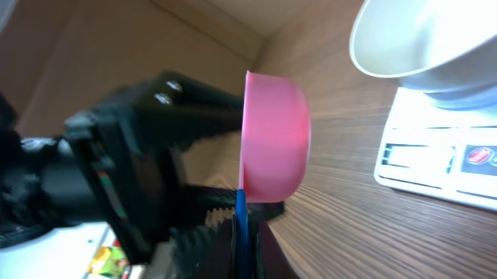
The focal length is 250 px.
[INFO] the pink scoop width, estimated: 0.030m
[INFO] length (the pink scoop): 0.060m
